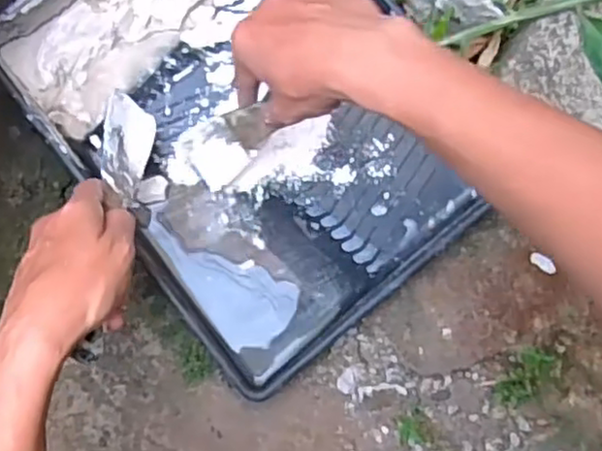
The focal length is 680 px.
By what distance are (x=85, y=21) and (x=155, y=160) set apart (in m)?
0.132

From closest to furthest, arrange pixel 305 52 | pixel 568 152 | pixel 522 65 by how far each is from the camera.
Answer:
1. pixel 568 152
2. pixel 305 52
3. pixel 522 65

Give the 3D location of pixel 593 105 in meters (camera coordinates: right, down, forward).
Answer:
(0.217, -0.091, 0.524)

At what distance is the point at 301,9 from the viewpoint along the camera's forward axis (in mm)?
365

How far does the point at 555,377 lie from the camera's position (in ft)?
1.881

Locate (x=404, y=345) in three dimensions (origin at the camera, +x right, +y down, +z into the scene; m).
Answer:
(0.079, 0.092, 0.553)

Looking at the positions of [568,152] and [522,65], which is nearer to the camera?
[568,152]

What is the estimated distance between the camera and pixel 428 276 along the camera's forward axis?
55.8 centimetres

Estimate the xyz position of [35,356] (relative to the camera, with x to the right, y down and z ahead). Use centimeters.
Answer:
(-12.8, 6.3, 32.4)

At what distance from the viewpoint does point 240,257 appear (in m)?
0.544

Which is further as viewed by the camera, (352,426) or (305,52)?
(352,426)

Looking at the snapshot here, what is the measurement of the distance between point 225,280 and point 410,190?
0.534 feet

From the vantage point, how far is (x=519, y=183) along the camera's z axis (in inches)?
11.61

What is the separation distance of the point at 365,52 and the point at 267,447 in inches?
13.44

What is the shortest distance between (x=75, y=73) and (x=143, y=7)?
3.19 inches

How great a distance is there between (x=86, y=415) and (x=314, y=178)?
0.257 metres

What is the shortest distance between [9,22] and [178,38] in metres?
0.143

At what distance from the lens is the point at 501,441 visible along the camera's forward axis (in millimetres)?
566

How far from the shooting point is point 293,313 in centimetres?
54.3

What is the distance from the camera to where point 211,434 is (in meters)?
0.540

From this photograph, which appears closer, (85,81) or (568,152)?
(568,152)

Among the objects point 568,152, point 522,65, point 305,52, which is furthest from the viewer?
point 522,65

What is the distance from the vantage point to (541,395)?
570 mm
